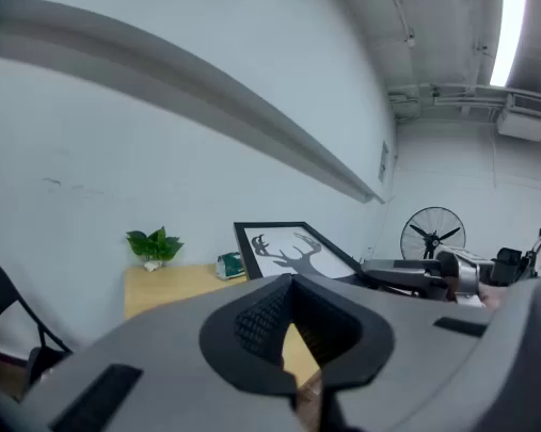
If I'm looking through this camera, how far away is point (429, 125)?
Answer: 1934 mm
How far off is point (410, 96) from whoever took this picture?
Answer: 1599 mm
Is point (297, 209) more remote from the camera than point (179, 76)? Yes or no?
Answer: yes
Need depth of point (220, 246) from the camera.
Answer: 805 mm
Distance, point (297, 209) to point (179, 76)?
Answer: 995 mm
